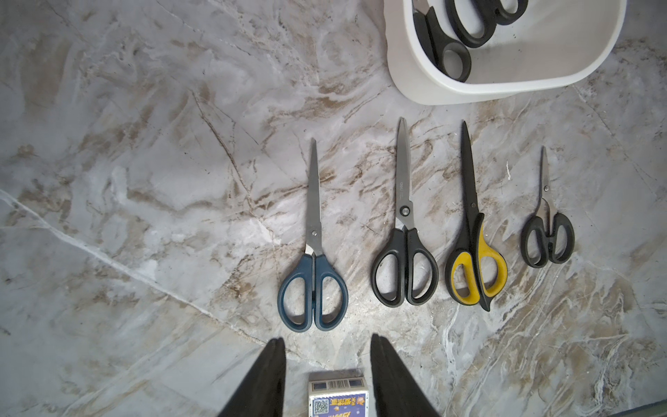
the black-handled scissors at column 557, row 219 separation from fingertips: 11.1 in
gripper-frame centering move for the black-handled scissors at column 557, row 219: right 9.2 in and down 1.0 in
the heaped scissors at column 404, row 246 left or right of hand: right
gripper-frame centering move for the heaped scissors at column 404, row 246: right 2.8 in and down 1.6 in
